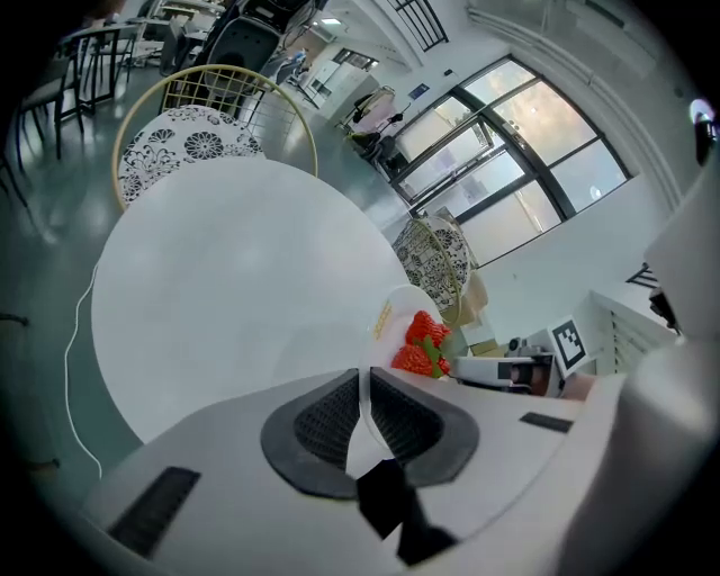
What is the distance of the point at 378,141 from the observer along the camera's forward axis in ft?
10.01

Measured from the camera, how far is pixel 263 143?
1.49 m

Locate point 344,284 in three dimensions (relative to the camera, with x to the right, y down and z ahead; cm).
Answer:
(-2.7, -0.5, 26.3)

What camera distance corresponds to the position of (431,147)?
289.4cm

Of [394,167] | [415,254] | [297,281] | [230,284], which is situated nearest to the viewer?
[230,284]

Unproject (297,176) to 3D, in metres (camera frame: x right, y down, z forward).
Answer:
(-0.128, -0.220, 0.289)

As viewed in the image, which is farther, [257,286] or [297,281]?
[297,281]

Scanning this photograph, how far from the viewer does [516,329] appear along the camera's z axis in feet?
8.04

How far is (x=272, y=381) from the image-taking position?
0.14 meters

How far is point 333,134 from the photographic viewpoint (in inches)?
114.79

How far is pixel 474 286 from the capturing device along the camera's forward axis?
2.15 metres

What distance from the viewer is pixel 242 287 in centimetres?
15.4

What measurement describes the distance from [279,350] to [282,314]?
0.04 metres

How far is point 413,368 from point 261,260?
0.20 meters

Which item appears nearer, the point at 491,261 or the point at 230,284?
the point at 230,284

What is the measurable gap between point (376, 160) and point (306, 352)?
172.45 inches

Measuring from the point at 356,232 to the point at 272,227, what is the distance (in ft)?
0.58
